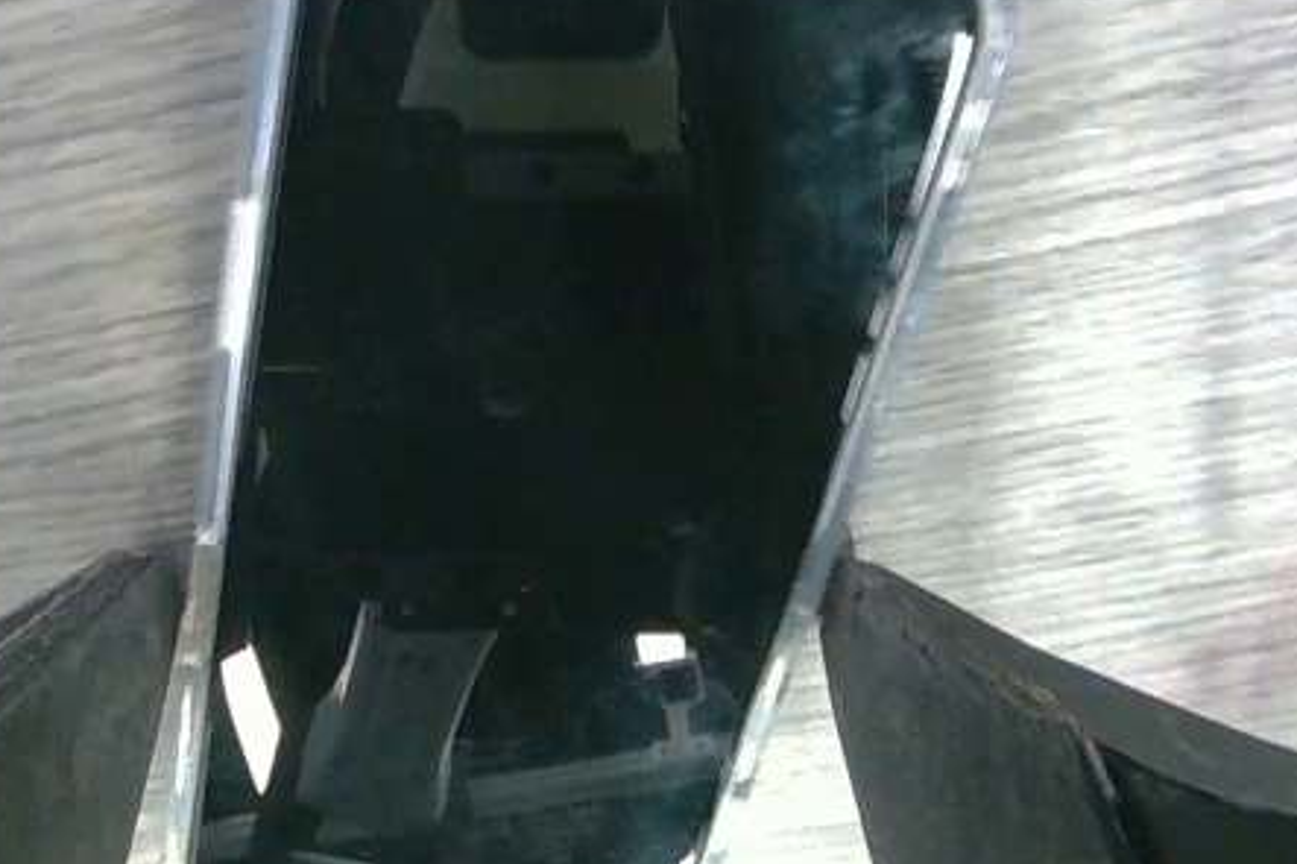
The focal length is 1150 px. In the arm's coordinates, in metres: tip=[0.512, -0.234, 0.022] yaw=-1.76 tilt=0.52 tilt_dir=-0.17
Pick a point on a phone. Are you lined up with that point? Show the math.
Phone: pixel (581, 399)
Where the gripper would land: (497, 574)
Error right in the picture ~ 0.010 m
Error up in the picture ~ 0.025 m
Picture right, in the arm's axes = (cos(yaw), sin(yaw)) = (cos(-1.76), sin(-1.76)) = (-0.188, -0.982)
Picture up, in the arm's axes = (-sin(yaw), cos(yaw)) = (0.982, -0.188)
Move = error right * picture right + error up * picture up = 0.010 * (-0.188, -0.982) + 0.025 * (0.982, -0.188) = (0.023, -0.015) m
Goal = tip + move = (0.512, -0.234) + (0.023, -0.015) = (0.535, -0.249) m
Length of the move = sqrt(0.023**2 + (-0.015)**2) = 0.027 m
Lined up (within 0.02 m)? 0.027 >= 0.02, so no
